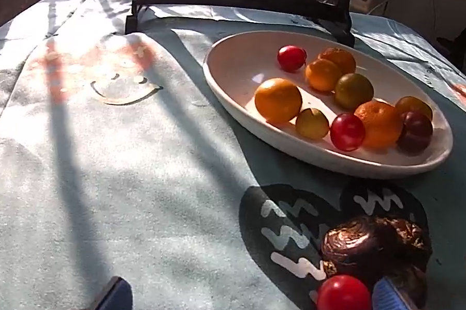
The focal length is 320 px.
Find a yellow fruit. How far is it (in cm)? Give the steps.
Position in the image: (278, 101)
Edge pixels: (261, 83), (294, 116)
Span in pixels = √((294 − 261)² + (116 − 83)²) = 47 px
Actual span ≈ 3.7 cm
Distance = focal length × actual span / span in pixels = 320 × 3.7 / 47 = 25.2 cm
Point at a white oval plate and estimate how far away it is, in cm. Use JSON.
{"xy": [238, 61], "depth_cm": 31.9}
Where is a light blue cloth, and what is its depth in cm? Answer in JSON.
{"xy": [14, 192], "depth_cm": 17.3}
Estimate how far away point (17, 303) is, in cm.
13.0
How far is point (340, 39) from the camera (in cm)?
48.5
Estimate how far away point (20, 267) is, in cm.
14.4
